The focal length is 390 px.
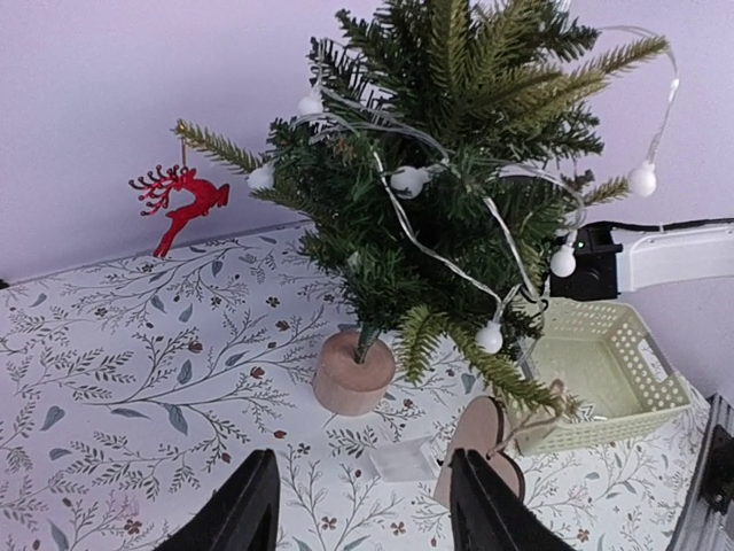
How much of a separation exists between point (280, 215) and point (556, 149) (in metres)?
0.459

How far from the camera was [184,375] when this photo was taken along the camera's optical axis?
1.180 feet

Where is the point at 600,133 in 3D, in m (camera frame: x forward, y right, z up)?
(0.681, 0.494, 0.285)

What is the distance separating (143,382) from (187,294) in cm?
13.5

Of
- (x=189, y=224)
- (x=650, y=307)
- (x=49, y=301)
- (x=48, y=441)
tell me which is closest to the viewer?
(x=48, y=441)

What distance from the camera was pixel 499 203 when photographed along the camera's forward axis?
0.617ft

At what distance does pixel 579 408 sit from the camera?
456 mm

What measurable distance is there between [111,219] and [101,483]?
1.082 feet

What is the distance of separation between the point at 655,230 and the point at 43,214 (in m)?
0.706

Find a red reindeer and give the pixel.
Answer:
[197,200]

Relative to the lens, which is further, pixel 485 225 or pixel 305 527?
pixel 305 527

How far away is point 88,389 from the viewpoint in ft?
1.017

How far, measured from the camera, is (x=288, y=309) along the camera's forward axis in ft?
1.552

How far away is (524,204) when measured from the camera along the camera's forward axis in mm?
184

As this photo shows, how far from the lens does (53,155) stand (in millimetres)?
338

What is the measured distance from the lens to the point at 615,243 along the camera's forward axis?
339 millimetres

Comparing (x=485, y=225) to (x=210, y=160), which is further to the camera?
(x=210, y=160)

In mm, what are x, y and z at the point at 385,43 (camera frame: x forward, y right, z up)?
(191, 12, 125)
